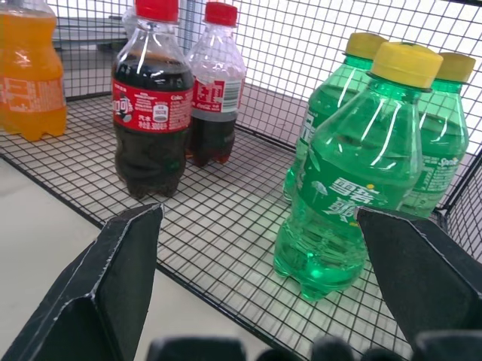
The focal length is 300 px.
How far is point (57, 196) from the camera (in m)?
0.26
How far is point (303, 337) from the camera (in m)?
0.19
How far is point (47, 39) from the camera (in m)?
0.28
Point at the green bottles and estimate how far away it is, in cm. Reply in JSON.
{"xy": [354, 180], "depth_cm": 15.0}
